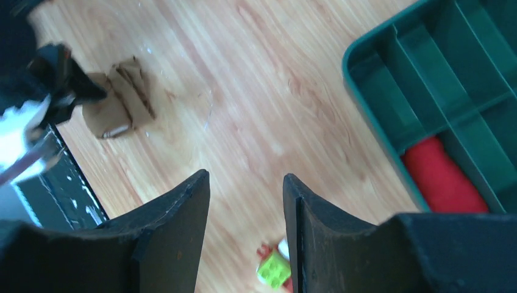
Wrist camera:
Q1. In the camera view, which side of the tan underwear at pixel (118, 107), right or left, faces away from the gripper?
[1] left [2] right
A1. 1

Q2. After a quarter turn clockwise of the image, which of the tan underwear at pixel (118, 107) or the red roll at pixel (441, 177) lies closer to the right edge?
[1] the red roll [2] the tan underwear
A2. 2

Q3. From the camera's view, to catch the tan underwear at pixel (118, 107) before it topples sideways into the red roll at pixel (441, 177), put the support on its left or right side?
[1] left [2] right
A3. 2

